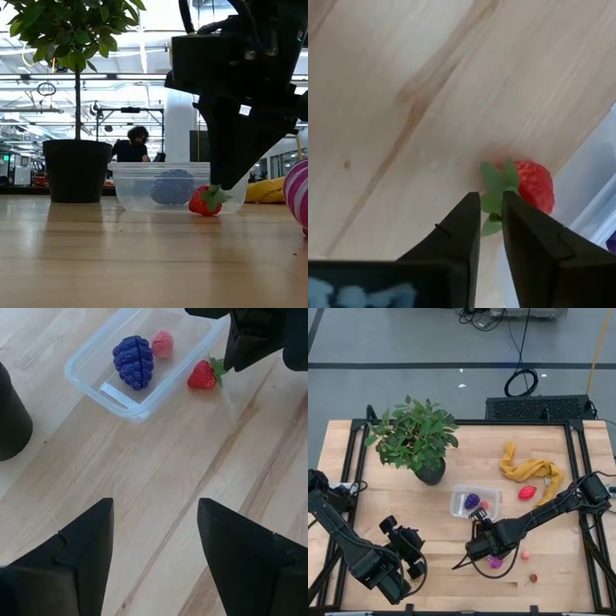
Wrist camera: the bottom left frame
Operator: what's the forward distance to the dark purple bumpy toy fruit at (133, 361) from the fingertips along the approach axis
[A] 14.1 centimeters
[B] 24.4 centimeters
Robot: [B] 24.4 centimeters
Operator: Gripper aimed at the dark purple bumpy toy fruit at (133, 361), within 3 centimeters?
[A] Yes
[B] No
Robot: [B] No
